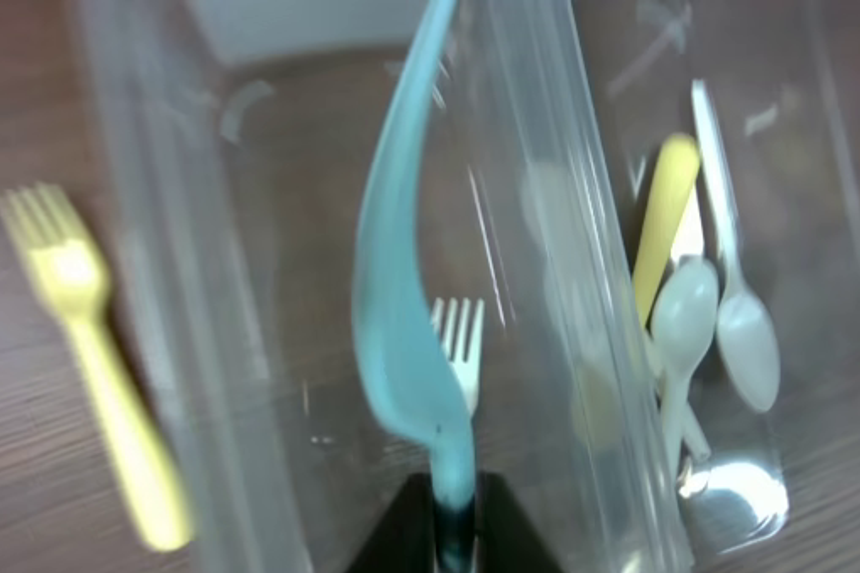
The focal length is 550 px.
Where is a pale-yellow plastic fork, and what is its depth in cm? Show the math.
Pixel: (63, 262)
Opposite edges: (30, 188), (184, 543)
Apparent size = √((184 - 30)² + (543 - 188)²) = 387 px
Real size ≈ 16.6 cm
Distance = focal length · real size / apparent size = 550 · 16.6 / 387 = 23.6 cm
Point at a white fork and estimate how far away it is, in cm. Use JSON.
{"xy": [465, 357], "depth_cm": 26.3}
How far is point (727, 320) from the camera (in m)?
0.27
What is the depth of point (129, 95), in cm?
24.1
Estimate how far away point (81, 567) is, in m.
0.23
